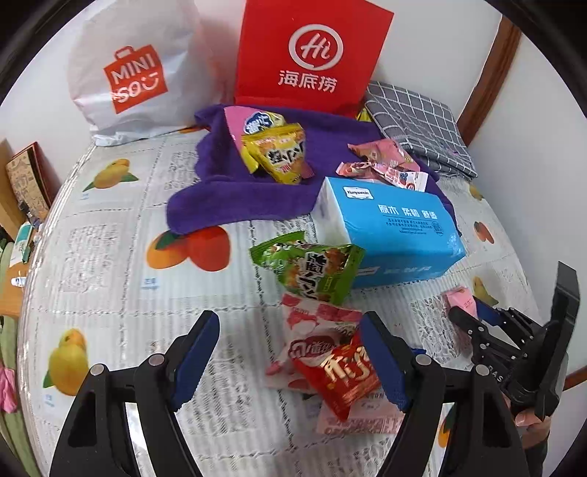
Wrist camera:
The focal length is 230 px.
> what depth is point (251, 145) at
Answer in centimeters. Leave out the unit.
20.8
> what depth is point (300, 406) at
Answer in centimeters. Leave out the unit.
14.1
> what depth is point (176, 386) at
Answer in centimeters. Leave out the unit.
6.1
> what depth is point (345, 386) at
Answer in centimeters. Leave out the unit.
12.3
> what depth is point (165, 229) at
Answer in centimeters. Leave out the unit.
20.0
